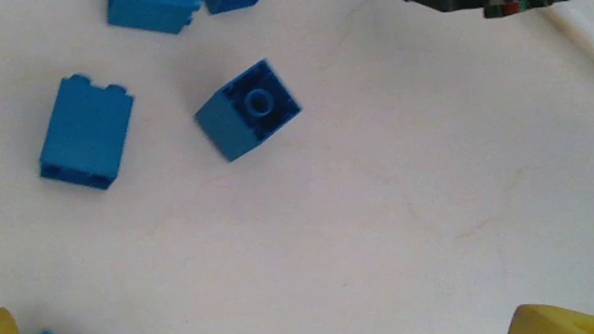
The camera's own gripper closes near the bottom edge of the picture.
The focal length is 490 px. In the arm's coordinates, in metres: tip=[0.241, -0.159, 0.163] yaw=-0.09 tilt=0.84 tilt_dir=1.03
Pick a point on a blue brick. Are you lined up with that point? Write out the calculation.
Blue brick: pixel (251, 107)
Spot straight below the gripper: (123, 312)
Error right in the image ≈ 0.050 m
Error up in the image ≈ 0.095 m
Image right, in the arm's axes = (cos(yaw), sin(yaw)) = (cos(-0.09), sin(-0.09)) = (0.996, -0.090)
Image up, in the arm's axes = (-sin(yaw), cos(yaw)) = (0.090, 0.996)
Move = error right × image right + error up × image up = 0.050 × (0.996, -0.090) + 0.095 × (0.090, 0.996) = (0.058, 0.090) m
Target = tip + move = (0.241, -0.159) + (0.058, 0.090) = (0.299, -0.069) m
Length of the move = √(0.058² + 0.090²) = 0.107 m
Lined up (within 0.02 m)? 0.107 ≥ 0.02, so no
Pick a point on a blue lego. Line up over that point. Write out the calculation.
Blue lego: pixel (83, 145)
Spot straight below the gripper: (123, 312)
Error right in the image ≈ -0.026 m
Error up in the image ≈ 0.068 m
Image right, in the arm's axes = (cos(yaw), sin(yaw)) = (cos(-0.09), sin(-0.09)) = (0.996, -0.090)
Image up, in the arm's axes = (-sin(yaw), cos(yaw)) = (0.090, 0.996)
Move = error right × image right + error up × image up = -0.026 × (0.996, -0.090) + 0.068 × (0.090, 0.996) = (-0.020, 0.070) m
Target = tip + move = (0.241, -0.159) + (-0.020, 0.070) = (0.221, -0.089) m
Length of the move = √((-0.020)² + 0.070²) = 0.073 m
Lined up before the move (within 0.02 m)? 0.073 ≥ 0.02, so no
